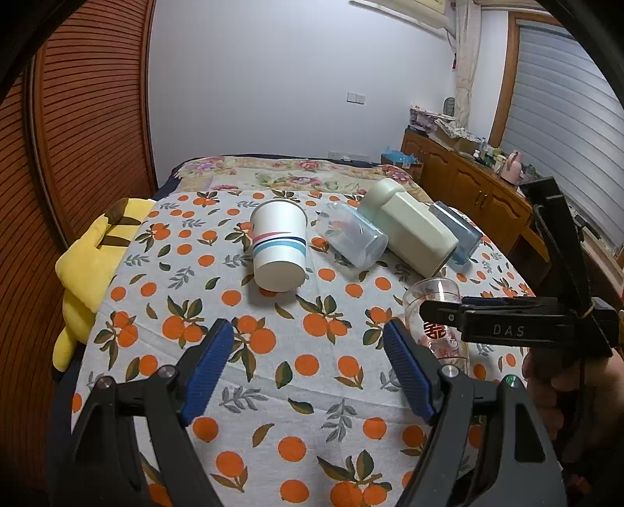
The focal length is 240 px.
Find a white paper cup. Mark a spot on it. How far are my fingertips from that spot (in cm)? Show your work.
Where the fingertips would meet: at (309, 321), depth ≈ 13.1 cm
White paper cup: at (278, 222), depth ≈ 24.6 cm
Forward = object depth − fingertip depth = 24.6 − 13.1 = 11.5 cm
Right of the fingertips ≈ -3.3 cm
Down from the fingertips ≈ -7.3 cm
Distance = √(forward² + right² + down²) = √(11.5² + (-3.3)² + (-7.3)²) = 14.0 cm
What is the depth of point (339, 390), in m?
0.179
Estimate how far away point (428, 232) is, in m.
0.270
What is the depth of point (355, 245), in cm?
27.6
